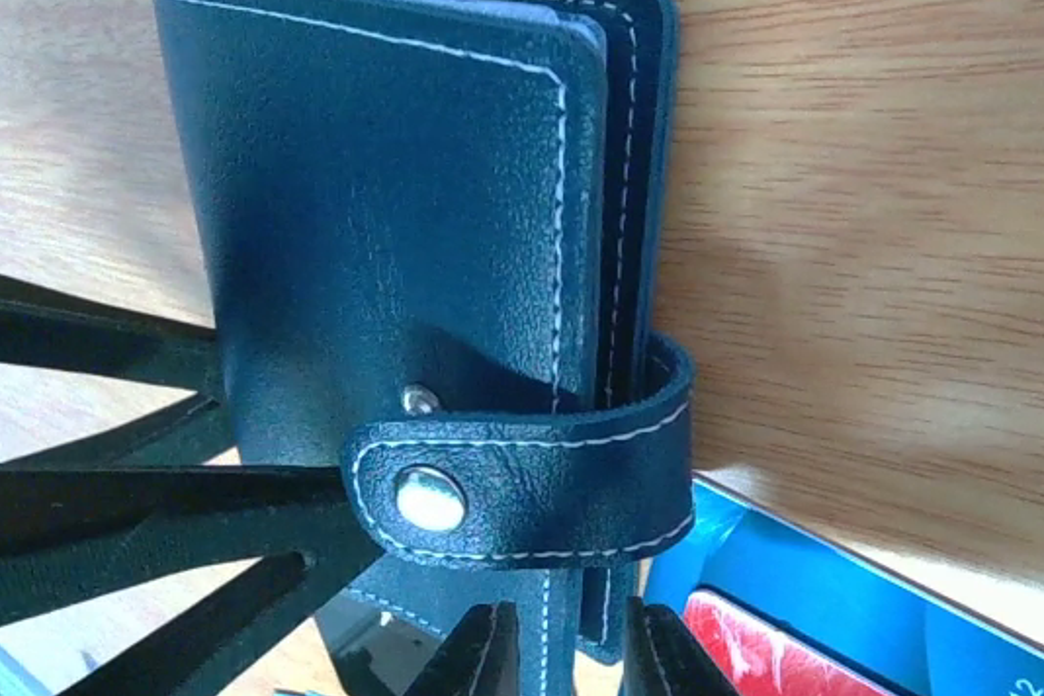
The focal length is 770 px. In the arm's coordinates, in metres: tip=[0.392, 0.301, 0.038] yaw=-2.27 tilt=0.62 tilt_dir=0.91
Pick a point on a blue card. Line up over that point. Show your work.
Blue card: at (925, 650)
Where the gripper would land: (619, 592)
Offset right in the picture ≈ 0.036 m
Offset up in the picture ≈ -0.001 m
Picture right, in the arm's axes = (cos(yaw), sin(yaw)) = (cos(-2.27), sin(-2.27)) = (-0.644, -0.765)
Picture up, in the arm's axes = (-sin(yaw), cos(yaw)) = (0.765, -0.644)
Move = offset right · picture right + offset up · picture up = 0.036 · (-0.644, -0.765) + (-0.001) · (0.765, -0.644) = (-0.024, -0.027) m
Goal = tip + move = (0.392, 0.301) + (-0.024, -0.027) = (0.368, 0.274) m
Distance to move = √((-0.024)² + (-0.027)²) = 0.036 m
Lined up before moving (within 0.02 m)? 0.036 ≥ 0.02, so no
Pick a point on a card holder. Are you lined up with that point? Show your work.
Card holder: at (425, 147)
Where the gripper would land: (619, 592)
Offset right in the picture ≈ -0.022 m
Offset up in the picture ≈ 0.057 m
Picture right, in the arm's axes = (cos(yaw), sin(yaw)) = (cos(-2.27), sin(-2.27)) = (-0.644, -0.765)
Picture up, in the arm's axes = (-sin(yaw), cos(yaw)) = (0.765, -0.644)
Move = offset right · picture right + offset up · picture up = -0.022 · (-0.644, -0.765) + 0.057 · (0.765, -0.644) = (0.058, -0.020) m
Goal = tip + move = (0.392, 0.301) + (0.058, -0.020) = (0.450, 0.281) m
Distance to move = √(0.058² + (-0.020)²) = 0.061 m
Lined up (within 0.02 m)? 0.061 ≥ 0.02, so no
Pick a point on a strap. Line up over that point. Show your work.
Strap: at (564, 489)
Where the gripper would land: (619, 592)
Offset right in the picture ≈ 0.000 m
Offset up in the picture ≈ 0.023 m
Picture right, in the arm's axes = (cos(yaw), sin(yaw)) = (cos(-2.27), sin(-2.27)) = (-0.644, -0.765)
Picture up, in the arm's axes = (-sin(yaw), cos(yaw)) = (0.765, -0.644)
Move = offset right · picture right + offset up · picture up = 0.000 · (-0.644, -0.765) + 0.023 · (0.765, -0.644) = (0.018, -0.015) m
Goal = tip + move = (0.392, 0.301) + (0.018, -0.015) = (0.410, 0.286) m
Distance to move = √(0.018² + (-0.015)²) = 0.023 m
Lined up before moving (within 0.02 m)? 0.023 ≥ 0.02, so no
